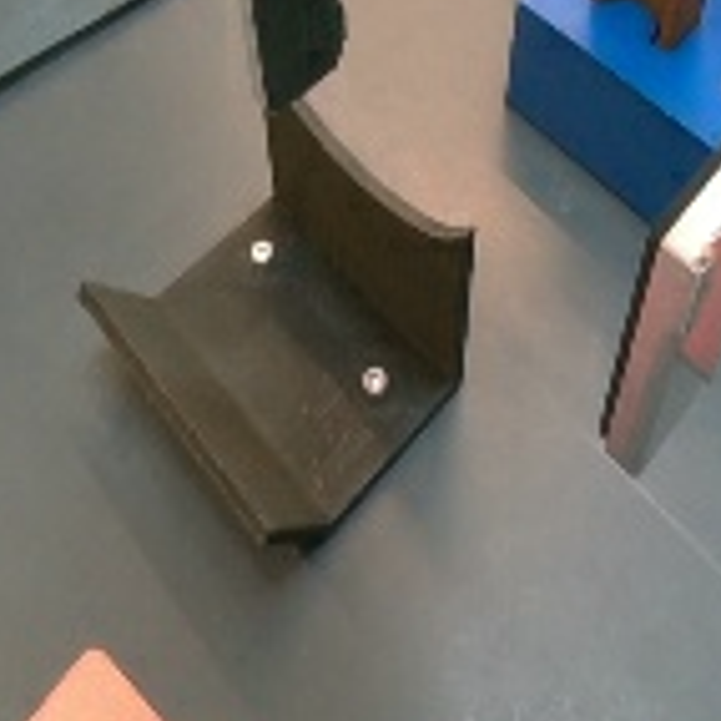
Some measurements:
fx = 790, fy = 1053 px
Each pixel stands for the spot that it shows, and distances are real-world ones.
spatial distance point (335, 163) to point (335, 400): 7 cm
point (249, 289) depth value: 36 cm
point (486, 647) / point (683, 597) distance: 8 cm
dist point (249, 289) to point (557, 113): 17 cm
